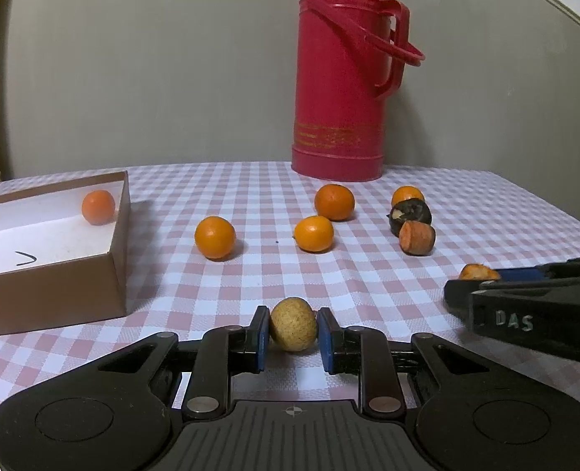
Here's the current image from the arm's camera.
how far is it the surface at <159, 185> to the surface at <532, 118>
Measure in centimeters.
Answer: Straight-line distance, the surface at <159, 185> to the surface at <532, 118>: 85.8 cm.
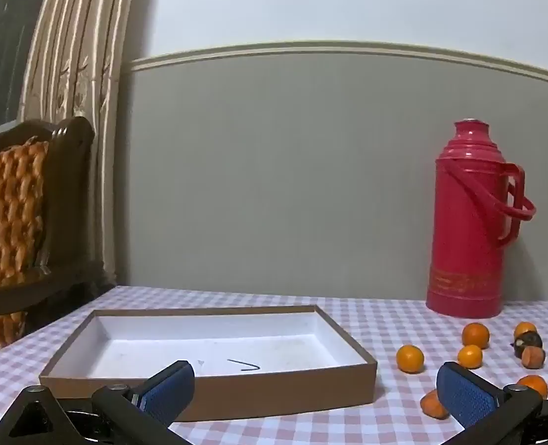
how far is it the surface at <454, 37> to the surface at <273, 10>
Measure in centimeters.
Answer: Straight-line distance, the surface at <454, 37> to the surface at <273, 10>: 43.6 cm.
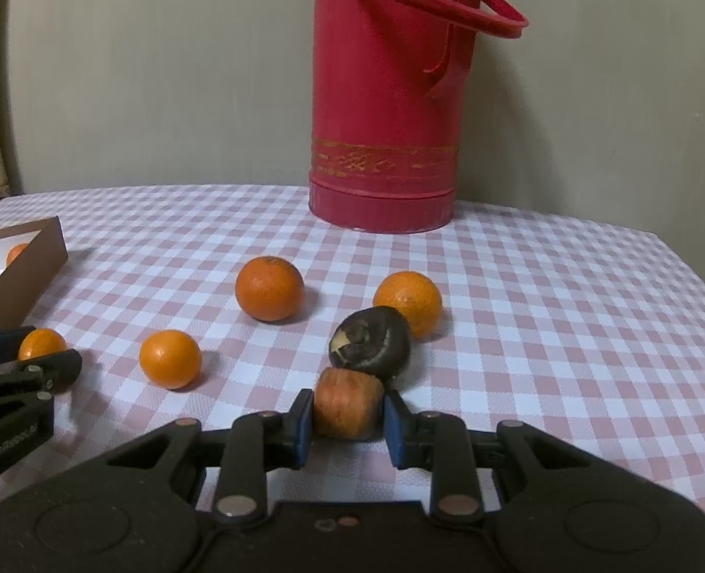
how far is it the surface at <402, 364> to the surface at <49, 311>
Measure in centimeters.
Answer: Straight-line distance, the surface at <402, 364> to the surface at <49, 311>: 26.5 cm.
